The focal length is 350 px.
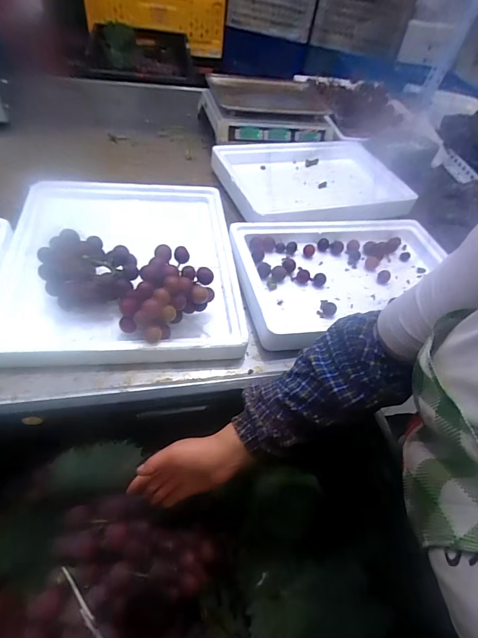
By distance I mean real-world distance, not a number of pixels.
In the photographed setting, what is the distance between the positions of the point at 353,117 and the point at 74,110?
2.749 ft

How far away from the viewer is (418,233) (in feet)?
2.615

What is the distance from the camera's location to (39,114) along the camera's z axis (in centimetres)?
104.0

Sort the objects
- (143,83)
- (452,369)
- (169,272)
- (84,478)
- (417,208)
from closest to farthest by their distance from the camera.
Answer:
(452,369), (84,478), (169,272), (417,208), (143,83)

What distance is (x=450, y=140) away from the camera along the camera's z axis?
3.622ft

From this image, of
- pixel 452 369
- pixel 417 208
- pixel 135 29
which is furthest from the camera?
pixel 135 29

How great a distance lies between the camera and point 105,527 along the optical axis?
1.065 ft

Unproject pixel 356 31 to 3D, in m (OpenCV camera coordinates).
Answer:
(0.664, -1.618, 2.211)

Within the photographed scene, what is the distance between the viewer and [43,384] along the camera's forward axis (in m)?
0.473

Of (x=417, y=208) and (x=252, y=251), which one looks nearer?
(x=252, y=251)

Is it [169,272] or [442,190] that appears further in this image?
[442,190]

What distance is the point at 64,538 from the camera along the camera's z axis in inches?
12.66

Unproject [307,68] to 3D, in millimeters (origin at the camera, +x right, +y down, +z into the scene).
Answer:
(434, -1579, 2437)

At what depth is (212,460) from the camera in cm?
40.3

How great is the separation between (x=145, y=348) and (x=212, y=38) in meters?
1.666

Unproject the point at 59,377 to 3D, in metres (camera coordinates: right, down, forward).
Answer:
(-0.259, 0.086, 0.483)

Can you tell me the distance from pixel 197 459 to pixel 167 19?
1.719 meters

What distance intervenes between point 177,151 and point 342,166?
0.440 meters

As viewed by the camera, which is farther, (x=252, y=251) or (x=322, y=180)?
(x=322, y=180)

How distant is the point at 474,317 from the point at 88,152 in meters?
0.933

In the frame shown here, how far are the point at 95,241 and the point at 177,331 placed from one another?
18.2 centimetres

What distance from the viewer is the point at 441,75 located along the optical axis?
1240 mm

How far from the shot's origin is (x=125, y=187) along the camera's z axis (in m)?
0.742
